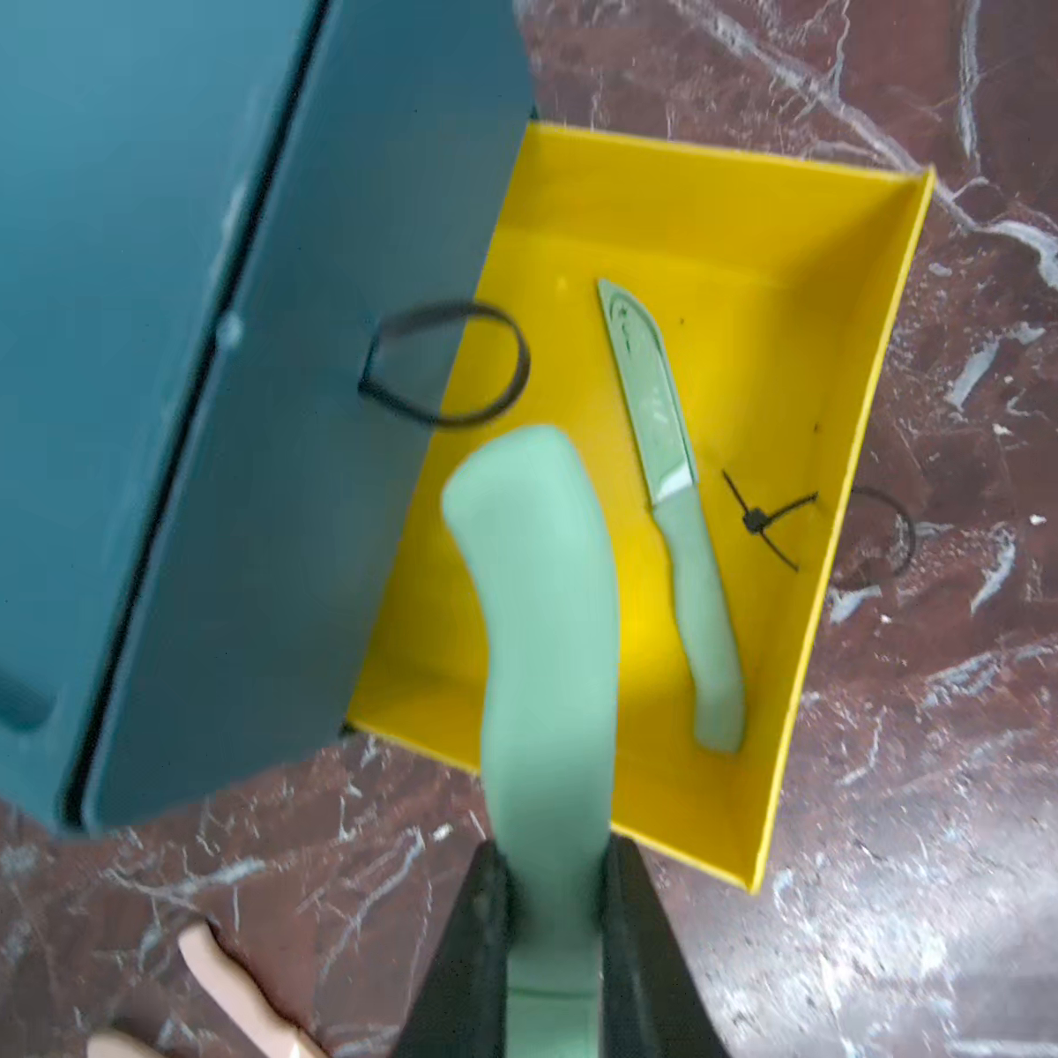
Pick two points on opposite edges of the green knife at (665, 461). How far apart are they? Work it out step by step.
True span ≈ 16.1 cm
Endpoints: (629, 293), (729, 752)
Apparent span = sqrt((729 - 629)^2 + (752 - 293)^2) = 470 px
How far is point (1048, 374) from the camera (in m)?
0.266
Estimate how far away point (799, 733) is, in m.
0.275
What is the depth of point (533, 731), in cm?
7.8
